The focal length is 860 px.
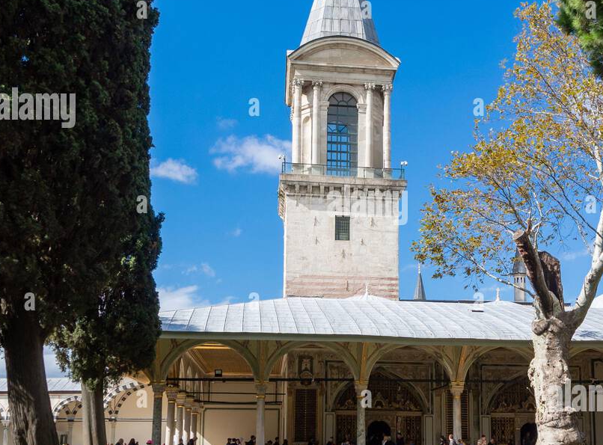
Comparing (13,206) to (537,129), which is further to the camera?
(537,129)

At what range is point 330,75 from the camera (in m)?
39.2

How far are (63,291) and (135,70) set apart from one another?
3.02 meters

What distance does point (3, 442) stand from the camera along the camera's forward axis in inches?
1474

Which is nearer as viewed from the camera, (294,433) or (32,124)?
(32,124)

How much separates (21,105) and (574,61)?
13.4m

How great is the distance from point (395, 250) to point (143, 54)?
26755 mm

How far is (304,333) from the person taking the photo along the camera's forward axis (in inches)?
933

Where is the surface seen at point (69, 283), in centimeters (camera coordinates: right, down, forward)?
(-280, 75, 1061)

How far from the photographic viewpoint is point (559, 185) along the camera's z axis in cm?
1939

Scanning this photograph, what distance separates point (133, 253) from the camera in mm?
16948

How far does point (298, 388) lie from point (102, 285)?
65.4ft

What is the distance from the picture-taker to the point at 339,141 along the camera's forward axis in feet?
130

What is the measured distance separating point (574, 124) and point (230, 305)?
12929mm

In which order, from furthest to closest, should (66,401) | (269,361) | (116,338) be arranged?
(66,401), (269,361), (116,338)

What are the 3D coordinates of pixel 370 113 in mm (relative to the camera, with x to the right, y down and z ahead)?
(3173, -4989, 39139)

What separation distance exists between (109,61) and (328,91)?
28742 mm

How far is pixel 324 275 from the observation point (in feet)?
123

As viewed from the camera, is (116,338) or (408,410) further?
(408,410)

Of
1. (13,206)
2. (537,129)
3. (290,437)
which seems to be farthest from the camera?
(290,437)

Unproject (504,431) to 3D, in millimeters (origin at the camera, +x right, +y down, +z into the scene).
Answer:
(7286, 7527, 30177)

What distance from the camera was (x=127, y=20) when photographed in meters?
11.4

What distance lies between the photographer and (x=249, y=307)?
90.1 feet
